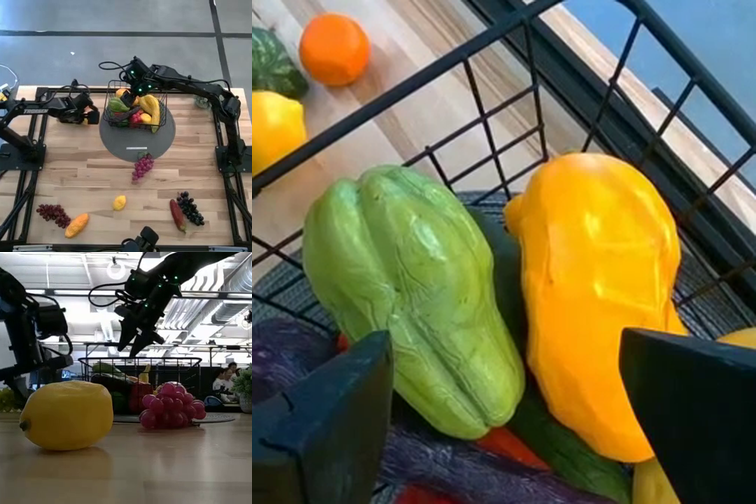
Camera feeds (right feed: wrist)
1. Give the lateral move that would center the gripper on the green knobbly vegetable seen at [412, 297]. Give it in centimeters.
Roughly 2.7 centimeters to the left for the green knobbly vegetable seen at [412, 297].
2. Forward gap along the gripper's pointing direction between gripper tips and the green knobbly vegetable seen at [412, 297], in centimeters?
I'd say 4.5 centimeters.
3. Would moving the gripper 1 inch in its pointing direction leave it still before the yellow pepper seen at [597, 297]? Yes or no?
yes
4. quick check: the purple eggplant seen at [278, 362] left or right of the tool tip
My answer: left.
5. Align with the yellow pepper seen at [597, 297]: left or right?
Right for the yellow pepper seen at [597, 297].
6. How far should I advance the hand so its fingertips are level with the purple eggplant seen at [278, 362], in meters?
Around 0.063 meters to go.
